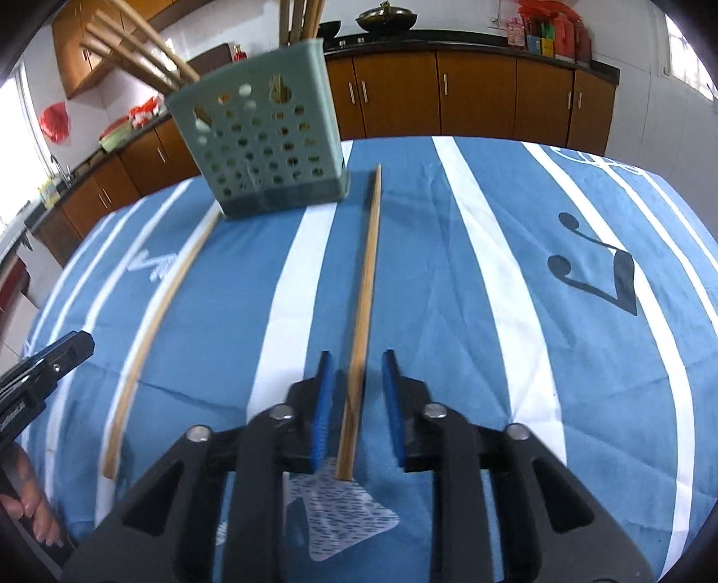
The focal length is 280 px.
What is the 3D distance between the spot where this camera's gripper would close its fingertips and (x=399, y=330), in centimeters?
3.0

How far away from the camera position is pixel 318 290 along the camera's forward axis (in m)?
0.170

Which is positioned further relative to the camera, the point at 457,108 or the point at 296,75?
the point at 457,108

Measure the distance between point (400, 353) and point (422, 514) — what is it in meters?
0.080

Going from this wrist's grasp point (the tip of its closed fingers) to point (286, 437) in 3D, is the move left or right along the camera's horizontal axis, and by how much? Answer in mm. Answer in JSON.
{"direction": "left", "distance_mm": 22}

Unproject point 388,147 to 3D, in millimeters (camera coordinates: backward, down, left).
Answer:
(-296, -172, -37)

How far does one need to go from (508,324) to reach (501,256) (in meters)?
0.054

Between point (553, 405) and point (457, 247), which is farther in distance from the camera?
point (457, 247)

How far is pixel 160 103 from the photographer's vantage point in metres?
1.212

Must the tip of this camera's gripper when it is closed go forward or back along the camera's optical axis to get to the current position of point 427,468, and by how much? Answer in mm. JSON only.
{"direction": "back", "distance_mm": 64}

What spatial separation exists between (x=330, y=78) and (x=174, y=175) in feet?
3.428

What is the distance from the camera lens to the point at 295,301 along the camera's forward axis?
0.550 feet

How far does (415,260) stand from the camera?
0.174 metres

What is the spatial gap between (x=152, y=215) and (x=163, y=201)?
38 mm

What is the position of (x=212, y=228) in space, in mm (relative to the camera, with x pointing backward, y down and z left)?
(-245, -64, 146)

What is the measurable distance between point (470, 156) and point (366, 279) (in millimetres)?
214

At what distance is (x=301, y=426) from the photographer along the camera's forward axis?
7.6 cm

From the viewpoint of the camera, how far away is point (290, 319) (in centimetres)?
15.9

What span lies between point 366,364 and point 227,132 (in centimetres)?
20.0

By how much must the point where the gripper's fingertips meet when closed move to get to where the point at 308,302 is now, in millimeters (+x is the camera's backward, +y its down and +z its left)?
(-36, -31, 31)

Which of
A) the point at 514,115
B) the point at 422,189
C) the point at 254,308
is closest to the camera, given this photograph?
the point at 254,308

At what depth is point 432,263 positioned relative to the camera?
17.0 centimetres

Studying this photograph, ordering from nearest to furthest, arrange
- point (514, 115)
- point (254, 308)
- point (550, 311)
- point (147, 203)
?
1. point (550, 311)
2. point (254, 308)
3. point (147, 203)
4. point (514, 115)

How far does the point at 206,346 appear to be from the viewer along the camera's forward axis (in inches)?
6.11

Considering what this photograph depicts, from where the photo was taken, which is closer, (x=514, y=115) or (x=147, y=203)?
(x=147, y=203)

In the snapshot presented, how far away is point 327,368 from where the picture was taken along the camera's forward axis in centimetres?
10.8

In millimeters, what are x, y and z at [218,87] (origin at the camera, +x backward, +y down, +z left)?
(-140, -150, 102)
